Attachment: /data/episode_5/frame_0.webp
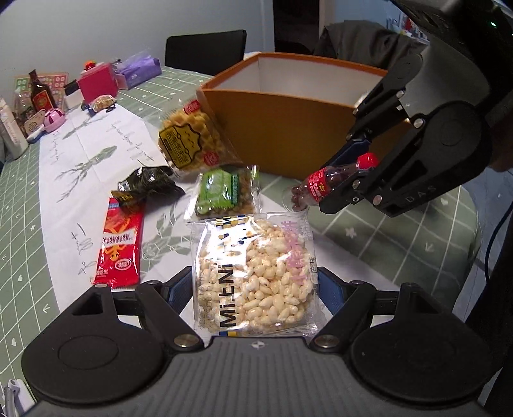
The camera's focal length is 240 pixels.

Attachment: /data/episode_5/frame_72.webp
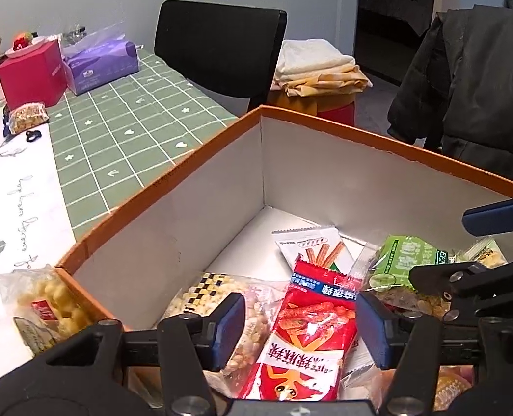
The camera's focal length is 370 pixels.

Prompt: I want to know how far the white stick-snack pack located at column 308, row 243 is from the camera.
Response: 0.317 metres

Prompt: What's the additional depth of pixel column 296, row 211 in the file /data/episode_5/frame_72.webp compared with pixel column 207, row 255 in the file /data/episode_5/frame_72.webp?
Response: 0.048 metres

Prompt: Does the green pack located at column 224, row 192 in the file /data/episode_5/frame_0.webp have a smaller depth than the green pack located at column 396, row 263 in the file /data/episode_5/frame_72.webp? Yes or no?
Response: no

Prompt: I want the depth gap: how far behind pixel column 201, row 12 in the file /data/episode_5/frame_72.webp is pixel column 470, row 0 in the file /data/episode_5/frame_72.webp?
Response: 0.987 metres

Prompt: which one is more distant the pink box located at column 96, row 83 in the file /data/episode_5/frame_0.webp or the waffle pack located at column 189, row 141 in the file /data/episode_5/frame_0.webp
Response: the pink box

